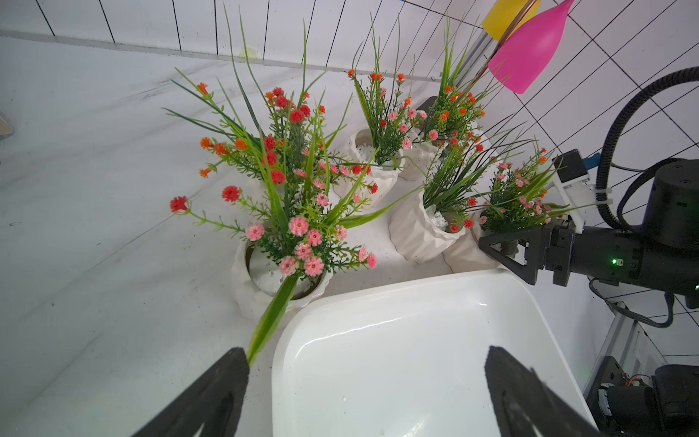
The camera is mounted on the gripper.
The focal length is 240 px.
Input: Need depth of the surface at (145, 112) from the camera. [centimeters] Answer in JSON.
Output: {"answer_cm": 30.3}
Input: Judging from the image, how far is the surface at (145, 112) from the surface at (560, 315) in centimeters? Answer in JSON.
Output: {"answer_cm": 72.8}
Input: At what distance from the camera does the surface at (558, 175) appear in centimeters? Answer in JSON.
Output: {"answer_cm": 29.6}
